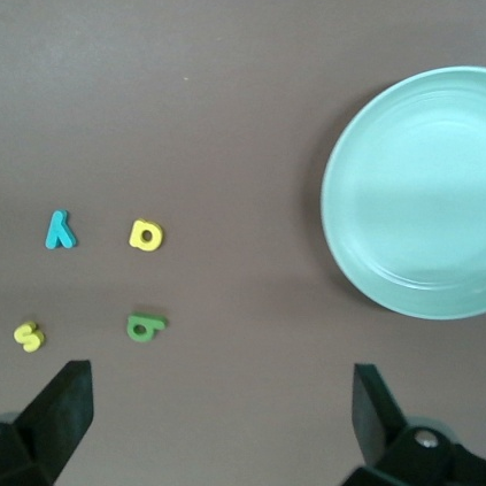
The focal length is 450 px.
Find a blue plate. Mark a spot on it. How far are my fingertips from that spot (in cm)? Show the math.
Where the fingertips would meet: at (226, 373), depth ≈ 16.4 cm
Blue plate: at (453, 187), depth ≈ 36.1 cm
Ahead = object depth - fingertip depth = 36.1 - 16.4 = 19.7 cm
Right of the fingertips ≈ 17.2 cm
Down from the fingertips ≈ -7.9 cm
Straight-line distance = √(ahead² + right² + down²) = √(19.7² + 17.2² + (-7.9)²) = 27.3 cm
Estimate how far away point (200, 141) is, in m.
0.36
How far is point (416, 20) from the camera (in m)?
0.34
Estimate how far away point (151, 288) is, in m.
0.39
